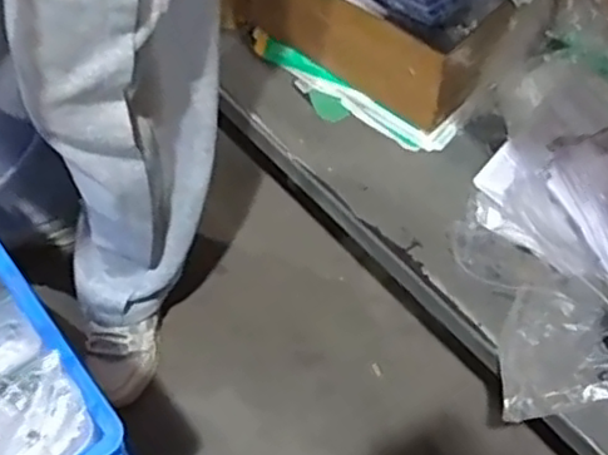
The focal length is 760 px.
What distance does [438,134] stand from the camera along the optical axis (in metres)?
1.06

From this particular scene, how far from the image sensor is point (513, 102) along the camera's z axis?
3.522ft

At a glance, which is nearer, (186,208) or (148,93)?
(148,93)

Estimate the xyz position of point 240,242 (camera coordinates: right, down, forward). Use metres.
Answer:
(-0.102, 0.027, 1.214)

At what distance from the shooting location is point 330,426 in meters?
1.01

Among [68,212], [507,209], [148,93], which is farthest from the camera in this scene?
[68,212]

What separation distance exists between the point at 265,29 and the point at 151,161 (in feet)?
1.25

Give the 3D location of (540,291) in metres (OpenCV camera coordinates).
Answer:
(0.276, 0.076, 0.878)

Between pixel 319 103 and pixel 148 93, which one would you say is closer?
pixel 148 93

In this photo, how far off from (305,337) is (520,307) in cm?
32.4

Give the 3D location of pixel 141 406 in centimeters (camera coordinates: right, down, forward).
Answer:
(-22.3, 24.6, 101.1)

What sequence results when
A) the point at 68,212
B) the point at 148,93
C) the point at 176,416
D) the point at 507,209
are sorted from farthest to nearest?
the point at 68,212, the point at 176,416, the point at 507,209, the point at 148,93

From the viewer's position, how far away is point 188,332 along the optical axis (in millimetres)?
1049

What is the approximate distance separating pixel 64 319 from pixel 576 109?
30.11 inches

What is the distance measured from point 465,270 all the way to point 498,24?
32.7cm

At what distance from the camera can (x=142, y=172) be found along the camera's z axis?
2.754 ft

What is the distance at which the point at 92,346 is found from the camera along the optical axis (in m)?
1.02

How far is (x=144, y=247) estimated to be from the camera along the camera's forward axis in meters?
0.96

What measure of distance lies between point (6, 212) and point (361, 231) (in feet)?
1.68

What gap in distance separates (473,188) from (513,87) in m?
0.19

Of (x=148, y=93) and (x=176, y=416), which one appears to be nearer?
(x=148, y=93)

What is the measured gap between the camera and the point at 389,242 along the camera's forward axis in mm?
967

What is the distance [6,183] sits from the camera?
1.07 meters
